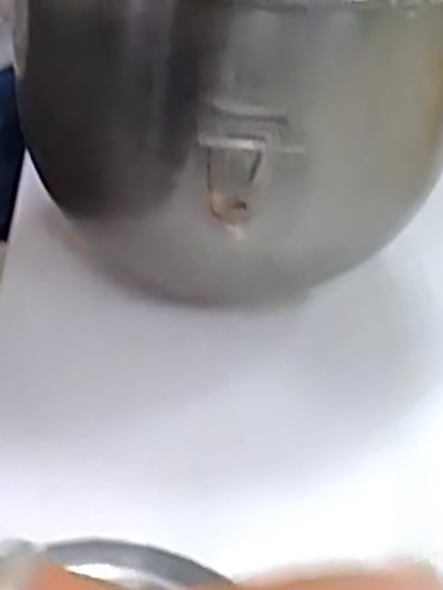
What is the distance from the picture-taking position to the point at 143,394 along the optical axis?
76.8 centimetres

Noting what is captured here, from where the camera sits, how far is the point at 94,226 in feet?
2.477

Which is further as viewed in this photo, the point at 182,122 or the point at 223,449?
the point at 223,449

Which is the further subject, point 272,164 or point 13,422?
point 13,422

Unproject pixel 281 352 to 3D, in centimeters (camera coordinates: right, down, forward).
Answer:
(4.7, 4.6, 77.0)

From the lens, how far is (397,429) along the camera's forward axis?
2.536 ft

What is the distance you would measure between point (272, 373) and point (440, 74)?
266 mm

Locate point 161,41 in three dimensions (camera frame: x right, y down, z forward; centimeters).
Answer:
(-3.8, -15.9, 61.4)

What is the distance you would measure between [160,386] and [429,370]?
215 millimetres

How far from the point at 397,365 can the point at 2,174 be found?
1.618 feet

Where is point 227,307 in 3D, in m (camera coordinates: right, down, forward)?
(0.005, 0.010, 0.758)

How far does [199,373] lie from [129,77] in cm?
24.1

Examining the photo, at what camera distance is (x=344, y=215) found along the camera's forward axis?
2.297ft

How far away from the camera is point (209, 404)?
77.2 cm

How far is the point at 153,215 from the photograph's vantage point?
0.696 meters

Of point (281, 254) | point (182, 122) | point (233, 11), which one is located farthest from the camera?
point (281, 254)

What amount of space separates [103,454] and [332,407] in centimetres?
19.0

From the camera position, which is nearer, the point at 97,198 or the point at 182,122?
the point at 182,122

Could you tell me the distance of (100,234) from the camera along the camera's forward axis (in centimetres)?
75.1

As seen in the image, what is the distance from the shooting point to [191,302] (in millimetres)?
750

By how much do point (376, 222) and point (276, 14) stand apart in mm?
202

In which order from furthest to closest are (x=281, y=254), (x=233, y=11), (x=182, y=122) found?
(x=281, y=254) → (x=182, y=122) → (x=233, y=11)

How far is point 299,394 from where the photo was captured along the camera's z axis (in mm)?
775
